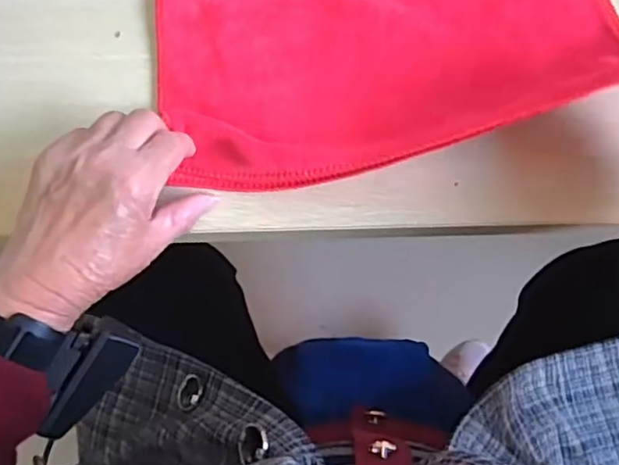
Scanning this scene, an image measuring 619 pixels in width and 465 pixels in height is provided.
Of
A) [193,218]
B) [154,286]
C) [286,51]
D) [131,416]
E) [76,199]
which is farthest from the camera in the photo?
[154,286]

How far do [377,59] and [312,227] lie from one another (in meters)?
0.130

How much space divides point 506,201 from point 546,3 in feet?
0.495

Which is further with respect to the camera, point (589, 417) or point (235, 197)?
point (589, 417)

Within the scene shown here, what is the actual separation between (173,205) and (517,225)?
234mm

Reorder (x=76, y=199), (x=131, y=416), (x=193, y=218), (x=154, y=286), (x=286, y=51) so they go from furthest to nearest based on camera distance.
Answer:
(x=154, y=286)
(x=131, y=416)
(x=286, y=51)
(x=193, y=218)
(x=76, y=199)

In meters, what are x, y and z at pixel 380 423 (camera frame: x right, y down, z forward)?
(0.049, 0.129, 0.420)

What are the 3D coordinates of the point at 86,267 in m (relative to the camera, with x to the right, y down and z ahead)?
(-0.122, 0.019, 0.332)

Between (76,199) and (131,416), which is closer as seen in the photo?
(76,199)

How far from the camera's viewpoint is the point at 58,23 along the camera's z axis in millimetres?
453

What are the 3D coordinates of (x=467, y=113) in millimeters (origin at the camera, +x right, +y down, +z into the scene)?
(106, -80, 395)

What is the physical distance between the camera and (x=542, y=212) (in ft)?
1.348

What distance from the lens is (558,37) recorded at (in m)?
0.418

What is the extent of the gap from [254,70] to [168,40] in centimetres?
7.0

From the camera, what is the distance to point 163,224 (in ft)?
1.206

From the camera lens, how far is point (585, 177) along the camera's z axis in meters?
0.394

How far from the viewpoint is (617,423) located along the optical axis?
46.1 centimetres

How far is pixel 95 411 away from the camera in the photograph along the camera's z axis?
0.500 m

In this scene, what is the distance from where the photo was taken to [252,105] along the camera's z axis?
414 millimetres

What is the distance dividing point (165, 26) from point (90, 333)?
22.8cm

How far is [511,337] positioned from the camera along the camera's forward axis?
25.71 inches

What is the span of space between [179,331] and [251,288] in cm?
52.4
